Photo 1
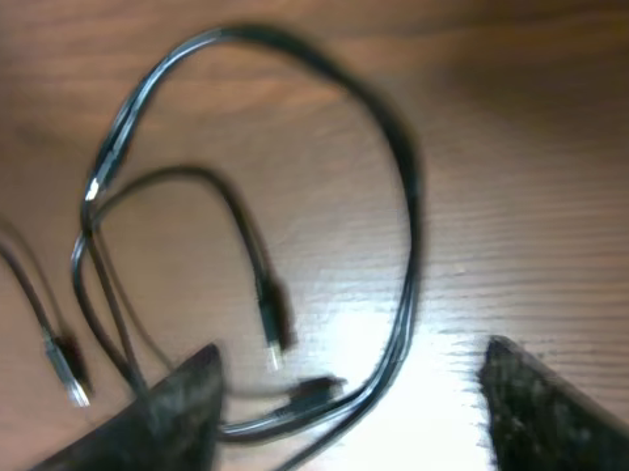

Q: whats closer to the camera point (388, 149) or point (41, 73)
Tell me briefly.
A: That would be point (388, 149).
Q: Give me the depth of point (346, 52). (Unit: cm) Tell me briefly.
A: It's about 18.1 centimeters away.
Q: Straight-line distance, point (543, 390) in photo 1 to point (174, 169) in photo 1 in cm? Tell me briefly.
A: I get 19.6 centimeters.
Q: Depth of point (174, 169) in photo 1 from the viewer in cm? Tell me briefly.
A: I'd estimate 22.0 centimeters.
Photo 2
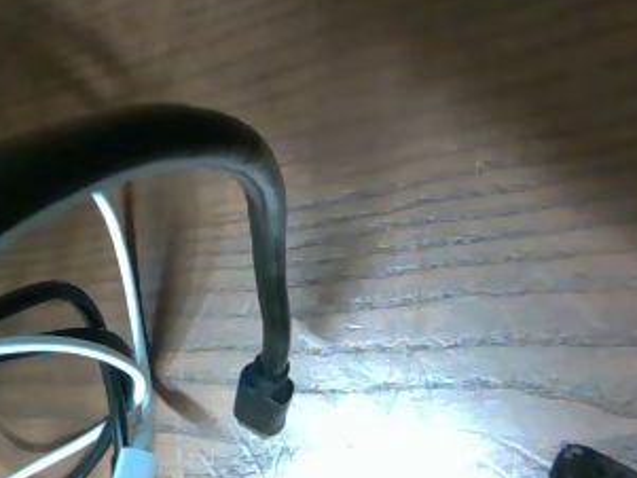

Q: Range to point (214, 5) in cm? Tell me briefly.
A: Approximately 16.6 centimeters.
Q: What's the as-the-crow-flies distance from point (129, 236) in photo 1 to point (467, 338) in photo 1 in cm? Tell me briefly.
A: I get 18.2 centimeters.
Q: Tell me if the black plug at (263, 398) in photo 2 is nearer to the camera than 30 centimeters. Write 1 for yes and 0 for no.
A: 1
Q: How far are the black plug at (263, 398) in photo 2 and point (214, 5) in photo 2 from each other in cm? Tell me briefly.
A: Straight line: 9.6 centimeters.
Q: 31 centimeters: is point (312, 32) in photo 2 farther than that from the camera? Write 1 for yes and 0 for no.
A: 0
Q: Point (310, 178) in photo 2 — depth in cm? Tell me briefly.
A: It's 16.6 centimeters away.
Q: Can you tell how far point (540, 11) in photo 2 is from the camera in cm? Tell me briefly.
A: About 15.1 centimeters from the camera.
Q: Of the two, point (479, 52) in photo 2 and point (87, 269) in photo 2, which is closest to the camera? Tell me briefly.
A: Point (479, 52) in photo 2 is nearer the lens.
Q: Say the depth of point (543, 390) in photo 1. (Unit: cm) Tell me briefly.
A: 6.8 centimeters or so.
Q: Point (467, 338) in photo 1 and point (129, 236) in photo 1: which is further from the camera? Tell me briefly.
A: It would be point (129, 236) in photo 1.
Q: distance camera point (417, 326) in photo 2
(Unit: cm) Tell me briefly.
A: Roughly 16.5 centimeters.
